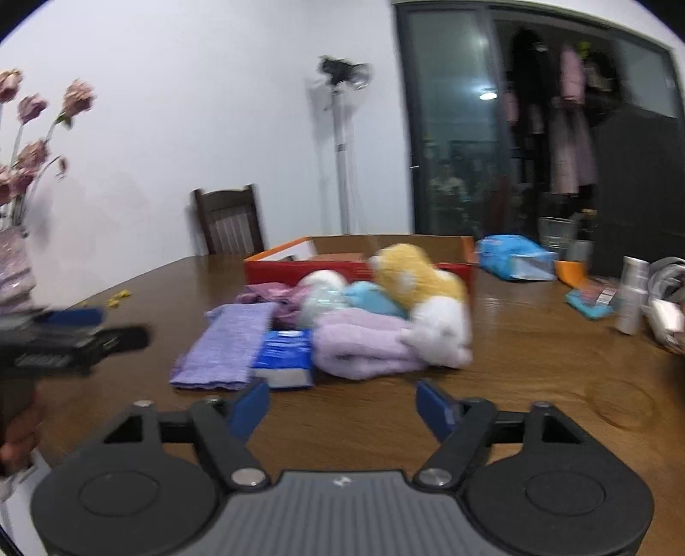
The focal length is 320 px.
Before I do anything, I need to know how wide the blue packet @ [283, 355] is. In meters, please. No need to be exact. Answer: I'd say 0.05 meters.
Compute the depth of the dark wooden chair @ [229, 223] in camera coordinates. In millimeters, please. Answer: 1175 millimeters from the camera.
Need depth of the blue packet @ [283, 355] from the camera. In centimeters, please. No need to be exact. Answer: Roughly 28 centimeters.
